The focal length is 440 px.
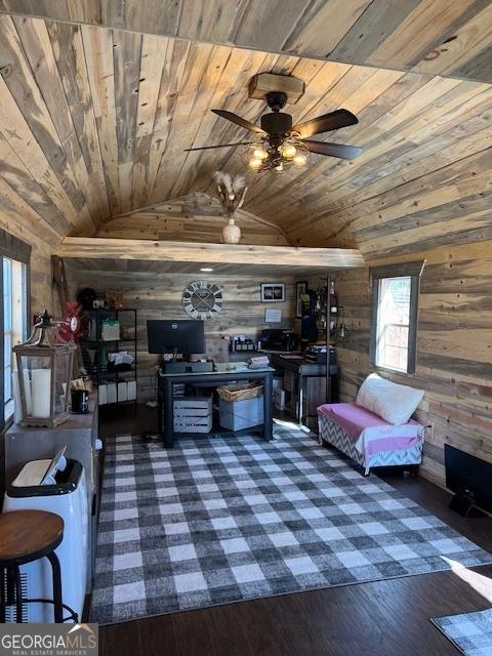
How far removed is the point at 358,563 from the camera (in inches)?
109

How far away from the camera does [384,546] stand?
9.68ft

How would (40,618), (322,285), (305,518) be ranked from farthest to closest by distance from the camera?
(322,285) → (305,518) → (40,618)

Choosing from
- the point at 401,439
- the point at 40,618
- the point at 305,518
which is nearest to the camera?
the point at 40,618

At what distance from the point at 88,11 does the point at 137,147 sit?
2362 millimetres

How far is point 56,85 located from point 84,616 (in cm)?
256

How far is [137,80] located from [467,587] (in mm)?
3378

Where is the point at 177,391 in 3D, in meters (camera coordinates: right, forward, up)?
(-0.81, 5.16, -0.74)

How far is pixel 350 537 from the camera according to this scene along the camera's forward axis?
3061mm

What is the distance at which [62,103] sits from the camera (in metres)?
2.05

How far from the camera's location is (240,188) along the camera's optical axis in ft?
14.9

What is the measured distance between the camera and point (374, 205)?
4.07 meters

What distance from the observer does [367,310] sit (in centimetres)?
512

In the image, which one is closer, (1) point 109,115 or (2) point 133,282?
(1) point 109,115

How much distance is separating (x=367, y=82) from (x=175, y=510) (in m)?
3.24

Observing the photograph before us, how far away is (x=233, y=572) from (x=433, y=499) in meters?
1.97

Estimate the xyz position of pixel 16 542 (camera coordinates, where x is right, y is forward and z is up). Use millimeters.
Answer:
(-873, 1665, -819)

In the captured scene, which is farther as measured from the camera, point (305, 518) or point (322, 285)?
point (322, 285)

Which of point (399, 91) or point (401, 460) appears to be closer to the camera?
point (399, 91)

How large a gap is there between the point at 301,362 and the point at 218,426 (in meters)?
1.36

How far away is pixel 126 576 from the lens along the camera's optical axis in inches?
102

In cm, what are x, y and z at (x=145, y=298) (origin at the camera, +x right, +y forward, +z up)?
(-152, 656, 44)

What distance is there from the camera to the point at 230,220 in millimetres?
4676
